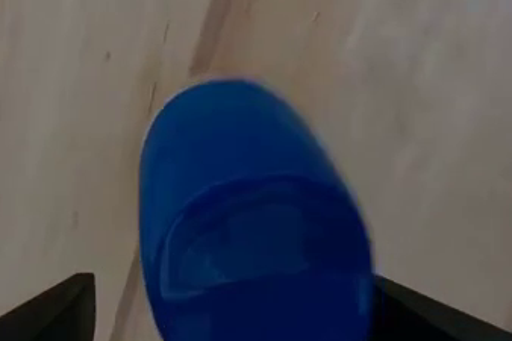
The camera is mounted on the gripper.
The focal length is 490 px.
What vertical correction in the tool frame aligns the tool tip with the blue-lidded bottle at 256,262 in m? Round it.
up by 0.02 m
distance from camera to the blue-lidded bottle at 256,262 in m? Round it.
roughly 0.08 m
